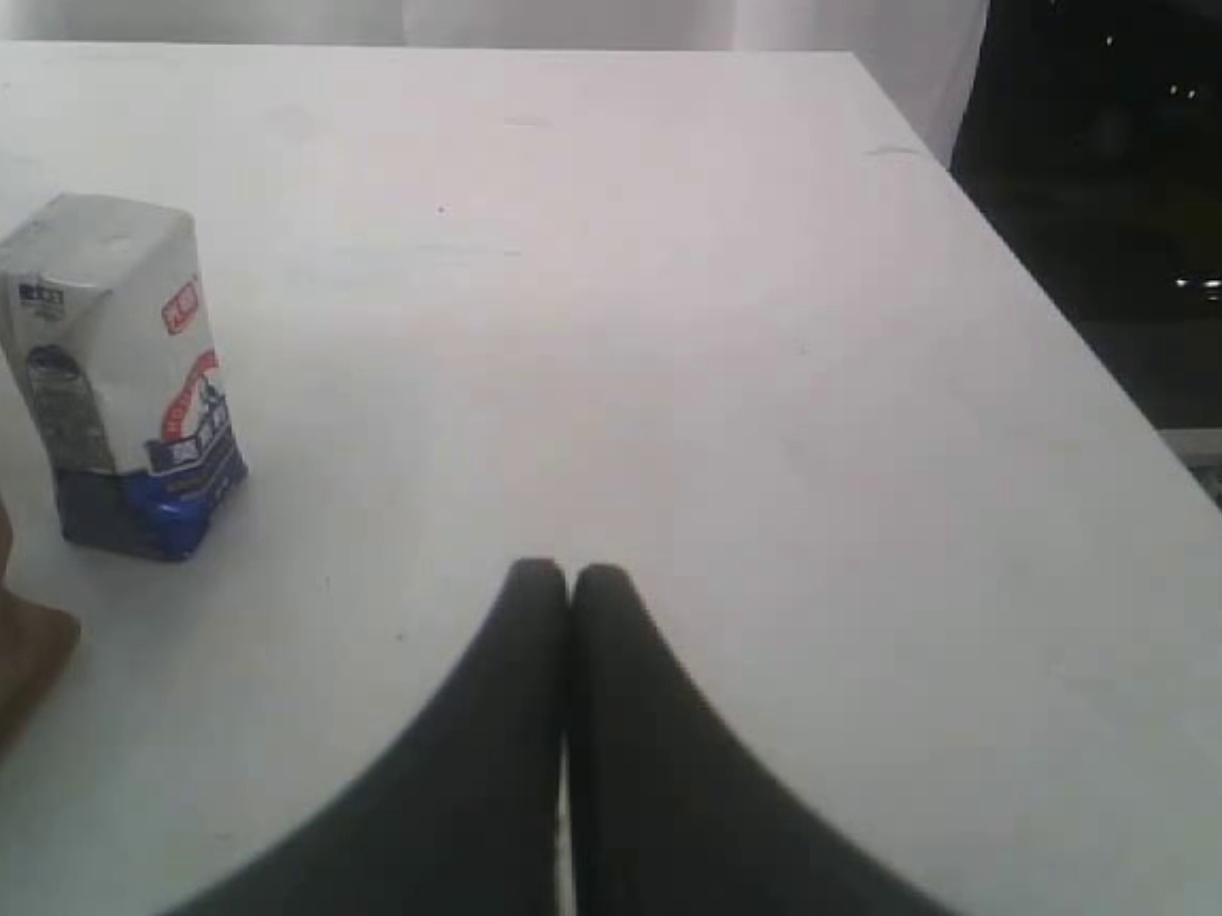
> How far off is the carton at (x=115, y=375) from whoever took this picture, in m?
0.298 m.
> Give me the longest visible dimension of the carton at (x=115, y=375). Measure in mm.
116 mm.
